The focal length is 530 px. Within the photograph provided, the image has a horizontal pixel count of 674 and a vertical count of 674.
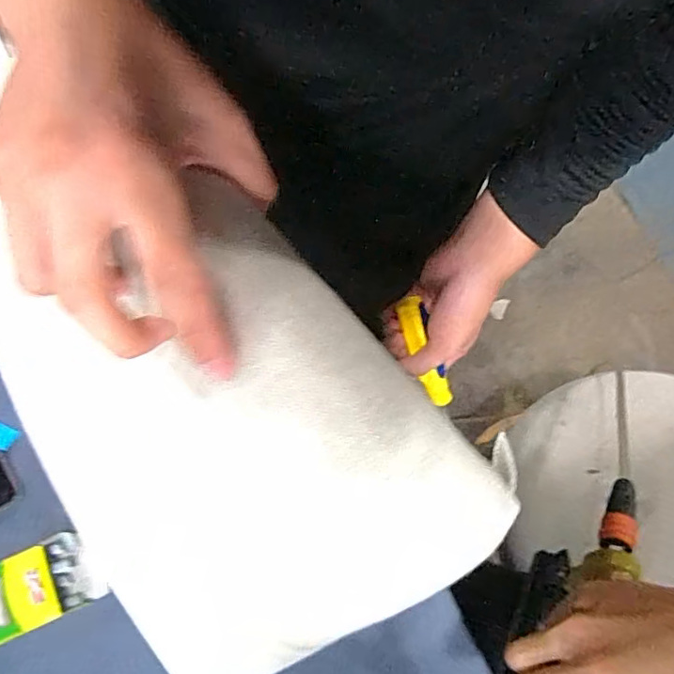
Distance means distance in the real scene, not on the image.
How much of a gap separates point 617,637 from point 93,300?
36.1 centimetres

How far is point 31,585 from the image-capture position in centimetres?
52.1

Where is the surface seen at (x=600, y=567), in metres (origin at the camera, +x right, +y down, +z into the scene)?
(0.208, 0.183, 0.412)

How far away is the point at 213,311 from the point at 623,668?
32.3 cm

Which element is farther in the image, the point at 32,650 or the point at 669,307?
the point at 669,307

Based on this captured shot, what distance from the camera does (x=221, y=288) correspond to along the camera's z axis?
21.5 cm

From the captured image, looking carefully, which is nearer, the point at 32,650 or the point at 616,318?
the point at 32,650

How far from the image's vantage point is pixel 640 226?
1489 mm

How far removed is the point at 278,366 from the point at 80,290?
81mm

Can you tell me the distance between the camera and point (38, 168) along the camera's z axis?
0.200 m

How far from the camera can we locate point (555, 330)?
149.4 cm

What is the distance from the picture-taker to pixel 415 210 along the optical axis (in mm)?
477

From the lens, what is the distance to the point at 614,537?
433 mm

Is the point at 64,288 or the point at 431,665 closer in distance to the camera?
the point at 64,288

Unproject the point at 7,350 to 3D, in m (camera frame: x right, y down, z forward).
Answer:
(-0.315, 0.013, 0.497)

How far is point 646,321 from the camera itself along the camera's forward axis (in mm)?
1489

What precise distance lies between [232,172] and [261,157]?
19 millimetres

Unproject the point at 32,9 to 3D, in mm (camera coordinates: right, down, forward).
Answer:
(-127, -135, 224)

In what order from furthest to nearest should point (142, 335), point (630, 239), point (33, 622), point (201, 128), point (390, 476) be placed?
point (630, 239) > point (33, 622) > point (201, 128) > point (142, 335) > point (390, 476)

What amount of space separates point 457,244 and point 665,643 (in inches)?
12.74

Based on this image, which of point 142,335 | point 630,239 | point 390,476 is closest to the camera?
point 390,476

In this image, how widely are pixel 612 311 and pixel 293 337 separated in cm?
149.8

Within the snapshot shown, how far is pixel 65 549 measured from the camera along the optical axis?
0.554 metres
